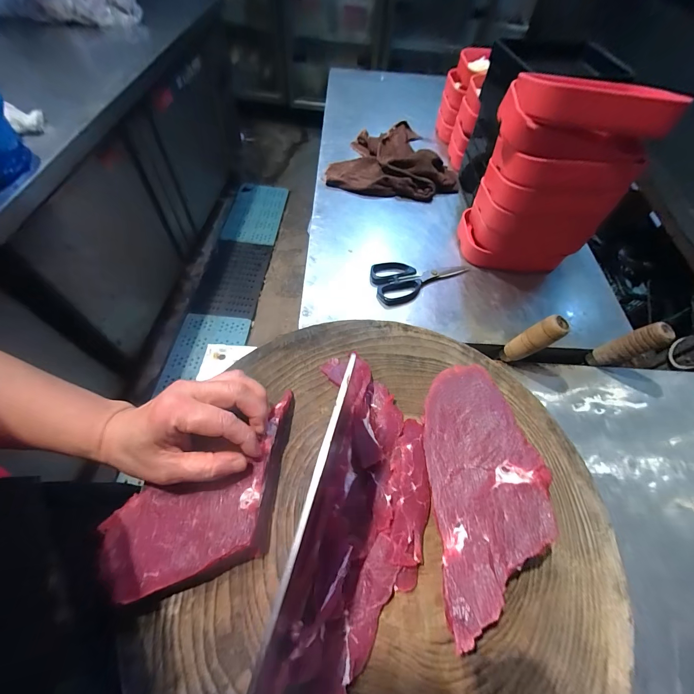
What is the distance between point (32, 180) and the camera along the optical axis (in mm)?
671

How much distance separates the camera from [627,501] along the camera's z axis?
0.383 meters

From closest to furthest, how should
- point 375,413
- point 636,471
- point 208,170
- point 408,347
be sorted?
point 375,413 → point 408,347 → point 636,471 → point 208,170

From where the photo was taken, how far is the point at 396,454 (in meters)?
0.292

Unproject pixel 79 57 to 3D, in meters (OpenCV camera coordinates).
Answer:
(-0.847, -0.919, 0.995)

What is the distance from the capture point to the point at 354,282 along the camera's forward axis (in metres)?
0.531

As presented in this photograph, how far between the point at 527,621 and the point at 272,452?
24.0 centimetres

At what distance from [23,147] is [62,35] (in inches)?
27.23

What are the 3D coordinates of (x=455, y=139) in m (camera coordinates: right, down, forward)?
(0.242, -0.463, 0.701)

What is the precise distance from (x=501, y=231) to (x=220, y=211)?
1.587m

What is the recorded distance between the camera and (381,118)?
825 millimetres

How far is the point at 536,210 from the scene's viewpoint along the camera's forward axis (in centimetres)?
46.1

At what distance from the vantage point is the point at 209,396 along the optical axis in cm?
25.1

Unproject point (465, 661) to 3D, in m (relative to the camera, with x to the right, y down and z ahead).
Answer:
(0.087, 0.229, 0.229)

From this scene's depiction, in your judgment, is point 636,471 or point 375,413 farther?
point 636,471

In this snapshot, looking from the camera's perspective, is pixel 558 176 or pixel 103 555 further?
pixel 558 176

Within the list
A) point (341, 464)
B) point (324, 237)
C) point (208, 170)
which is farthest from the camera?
point (208, 170)

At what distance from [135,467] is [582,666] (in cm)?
36.1

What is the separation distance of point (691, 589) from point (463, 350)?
1.160 ft

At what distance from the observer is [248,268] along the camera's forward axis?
1535 mm

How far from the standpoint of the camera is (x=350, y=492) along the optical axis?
0.897 feet

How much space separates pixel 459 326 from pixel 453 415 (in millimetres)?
229
